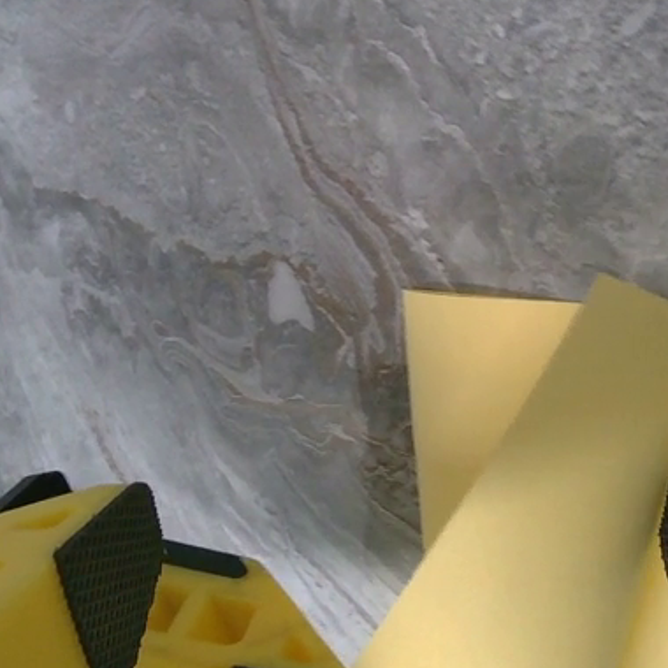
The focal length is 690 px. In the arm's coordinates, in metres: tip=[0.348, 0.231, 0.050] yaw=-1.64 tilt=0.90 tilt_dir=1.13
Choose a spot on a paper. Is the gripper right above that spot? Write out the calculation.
Paper: at (538, 577)
Going straight down, the gripper lands at: (504, 468)
Error right in the picture ≈ 0.006 m
Error up in the picture ≈ -0.017 m
Picture right, in the arm's axes = (cos(yaw), sin(yaw)) = (cos(-1.64), sin(-1.64)) = (-0.069, -0.998)
Picture up, in the arm's axes = (-sin(yaw), cos(yaw)) = (0.998, -0.069)
Move = error right × picture right + error up × picture up = 0.006 × (-0.069, -0.998) + (-0.017) × (0.998, -0.069) = (-0.017, -0.005) m
Target = tip + move = (0.348, 0.231) + (-0.017, -0.005) = (0.331, 0.226) m
Length of the move = √((-0.017)² + (-0.005)²) = 0.018 m
Lined up (within 0.02 m)? 0.018 < 0.02, so yes
